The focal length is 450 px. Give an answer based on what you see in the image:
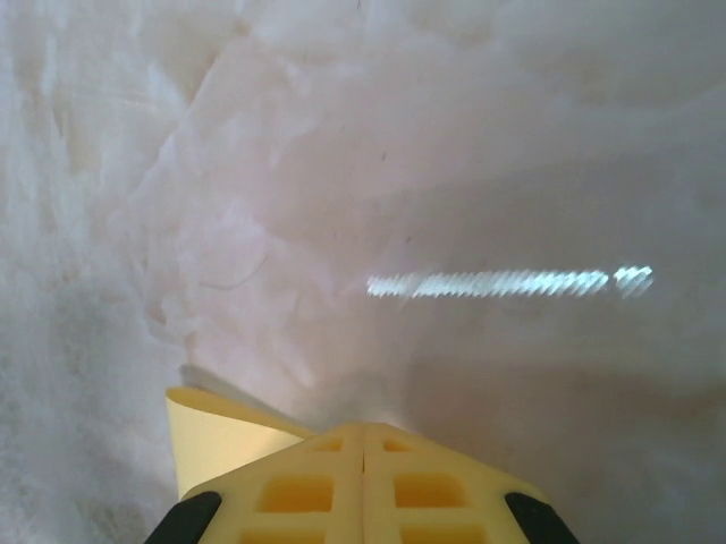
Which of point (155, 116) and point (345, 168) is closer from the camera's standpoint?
point (345, 168)

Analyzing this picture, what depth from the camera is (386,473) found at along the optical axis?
6.9 cm

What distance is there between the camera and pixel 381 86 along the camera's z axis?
0.097m

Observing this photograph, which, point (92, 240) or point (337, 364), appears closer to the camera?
point (337, 364)

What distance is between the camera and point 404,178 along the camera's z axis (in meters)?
0.096

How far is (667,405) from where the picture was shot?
7.3cm

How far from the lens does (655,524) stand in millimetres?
75

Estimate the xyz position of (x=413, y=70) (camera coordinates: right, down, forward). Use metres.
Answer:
(0.010, -0.043, 0.092)

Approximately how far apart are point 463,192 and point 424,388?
0.043 meters

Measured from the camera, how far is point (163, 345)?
159 mm

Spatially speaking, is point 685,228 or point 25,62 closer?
point 685,228

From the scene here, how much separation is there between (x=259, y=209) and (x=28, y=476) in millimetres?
264

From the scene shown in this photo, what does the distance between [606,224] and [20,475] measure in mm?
349

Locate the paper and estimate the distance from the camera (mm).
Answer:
[210, 448], 138 mm

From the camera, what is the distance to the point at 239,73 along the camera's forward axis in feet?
0.398

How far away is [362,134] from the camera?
0.101 m

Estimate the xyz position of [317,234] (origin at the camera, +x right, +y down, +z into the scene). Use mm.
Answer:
(-12, -11, 112)

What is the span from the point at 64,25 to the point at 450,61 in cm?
17.3
